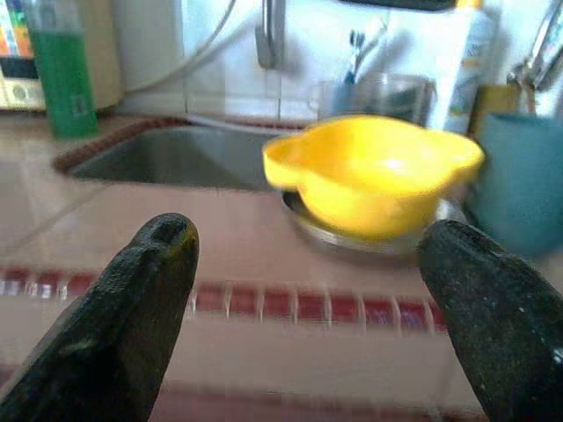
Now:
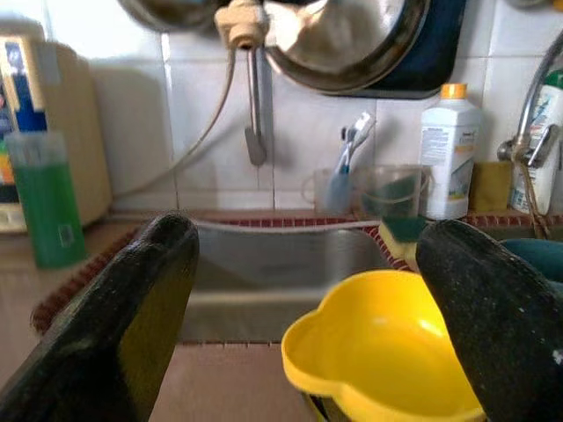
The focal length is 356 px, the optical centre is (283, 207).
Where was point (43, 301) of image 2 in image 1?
[60, 155]
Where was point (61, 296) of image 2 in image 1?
[76, 156]
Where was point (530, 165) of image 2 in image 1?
[536, 88]
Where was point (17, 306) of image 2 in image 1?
[36, 156]
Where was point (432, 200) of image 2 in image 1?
[432, 114]
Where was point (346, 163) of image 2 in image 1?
[352, 70]
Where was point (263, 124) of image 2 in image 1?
[274, 26]
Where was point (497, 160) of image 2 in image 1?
[505, 83]
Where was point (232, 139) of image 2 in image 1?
[243, 41]
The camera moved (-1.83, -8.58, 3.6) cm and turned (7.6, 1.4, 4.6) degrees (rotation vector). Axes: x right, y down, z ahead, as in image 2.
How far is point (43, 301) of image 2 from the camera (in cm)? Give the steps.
Same point in image 1: (60, 155)
Lens distortion: small
With the camera's turn undone = (60, 155) rotated by (-7.6, -1.4, -4.6) degrees = (48, 221)
Parallax in y = 221 - 301 = -80 px
Pixels from centre = 221 - 207 = 14 px
Depth = (focal length * move down - pixels from centre * move ahead) / parallax = (356 * (-8.58) - 14 * 3.6) / (-80) = (-3054.48 - 50.4) / (-80) = -3104.88 / (-80) = 38.8 cm
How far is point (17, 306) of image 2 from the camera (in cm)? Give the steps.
Same point in image 1: (36, 156)
Lens distortion: small
With the camera's turn undone = (36, 156) rotated by (-7.6, -1.4, -4.6) degrees = (23, 224)
Parallax in y = 224 - 306 = -82 px
Pixels from centre = 224 - 207 = 17 px
Depth = (focal length * move down - pixels from centre * move ahead) / parallax = (356 * (-8.58) - 17 * 3.6) / (-82) = (-3054.48 - 61.2) / (-82) = -3115.68 / (-82) = 38.0 cm
